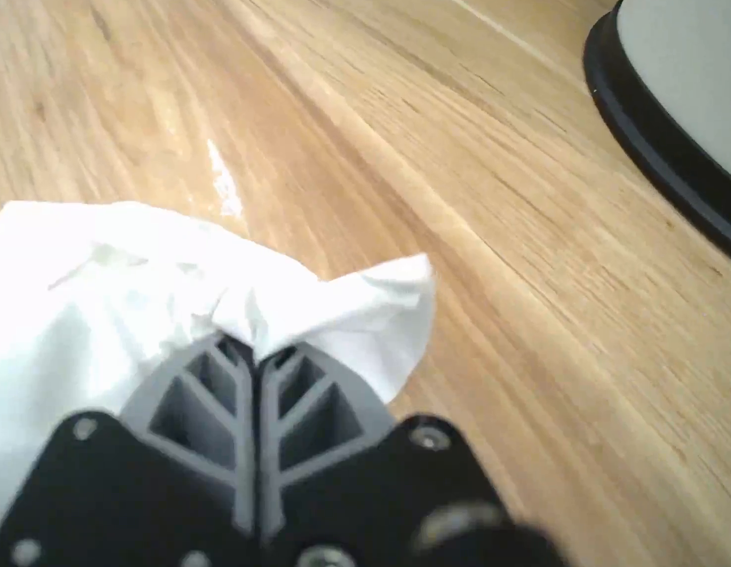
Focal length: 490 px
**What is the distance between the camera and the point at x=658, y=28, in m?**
0.16

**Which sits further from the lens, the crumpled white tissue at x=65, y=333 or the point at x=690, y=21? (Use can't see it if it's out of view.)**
point at x=690, y=21

